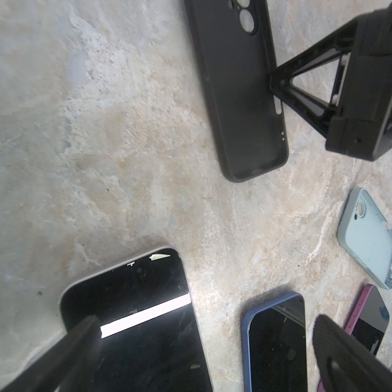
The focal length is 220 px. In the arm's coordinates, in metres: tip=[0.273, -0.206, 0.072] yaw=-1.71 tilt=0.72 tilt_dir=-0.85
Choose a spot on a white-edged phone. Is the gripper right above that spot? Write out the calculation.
White-edged phone: pixel (143, 332)
Going straight down, the gripper lands at: (164, 291)
Gap right in the picture: about -0.013 m
Gap up in the picture: about -0.020 m
Picture right, in the arm's axes = (cos(yaw), sin(yaw)) = (cos(-1.71), sin(-1.71)) = (-0.139, -0.990)
Picture up, in the arm's axes = (-sin(yaw), cos(yaw)) = (0.990, -0.139)
Move = gap right * picture right + gap up * picture up = -0.013 * (-0.139, -0.990) + (-0.020) * (0.990, -0.139) = (-0.018, 0.016) m
New position = tip + move = (0.273, -0.206) + (-0.018, 0.016) = (0.255, -0.190) m
Distance to move = sqrt((-0.018)^2 + 0.016^2) = 0.024 m
Lined up (within 0.02 m)? 0.024 >= 0.02, so no
